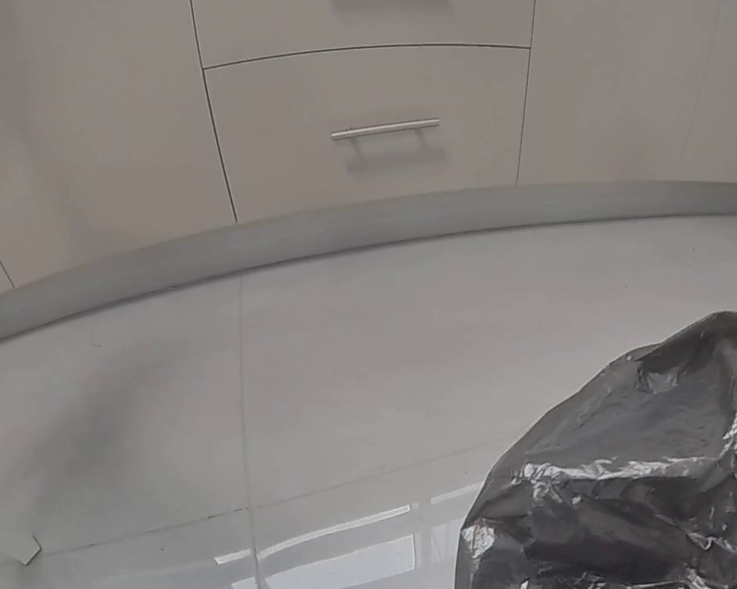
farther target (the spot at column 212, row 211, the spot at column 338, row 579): The spot at column 212, row 211
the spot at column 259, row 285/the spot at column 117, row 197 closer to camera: The spot at column 117, row 197
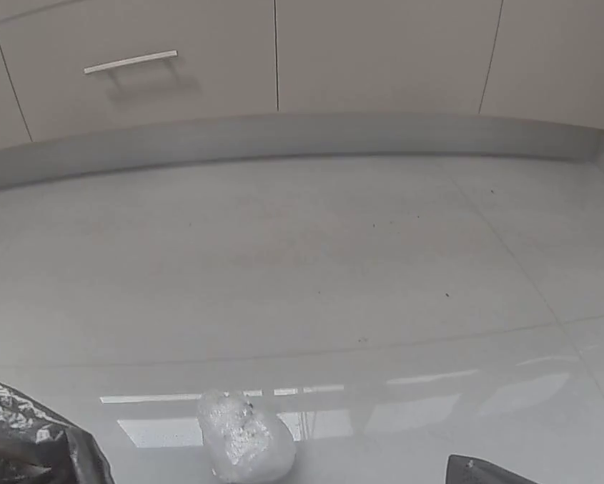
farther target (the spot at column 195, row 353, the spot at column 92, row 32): The spot at column 92, row 32
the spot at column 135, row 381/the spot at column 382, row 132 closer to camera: The spot at column 135, row 381
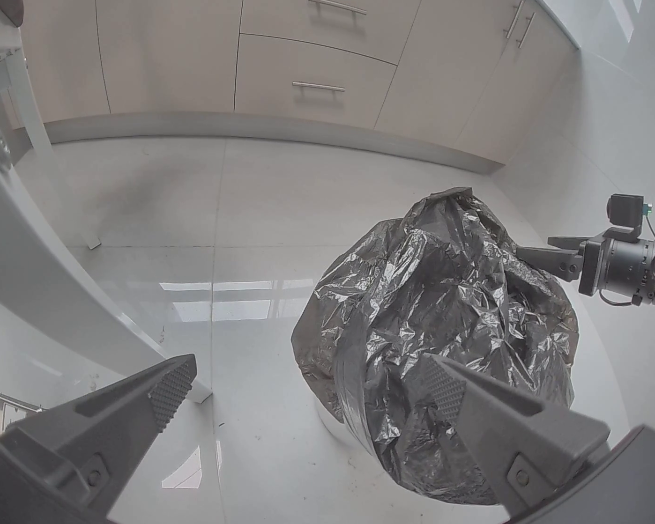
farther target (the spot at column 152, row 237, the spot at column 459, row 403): The spot at column 152, row 237
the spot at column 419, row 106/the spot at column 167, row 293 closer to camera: The spot at column 167, row 293
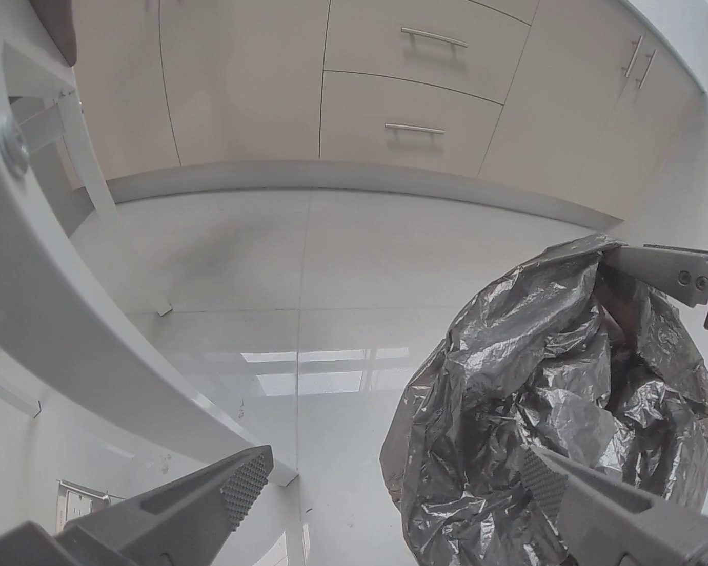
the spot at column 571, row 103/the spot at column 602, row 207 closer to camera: The spot at column 571, row 103
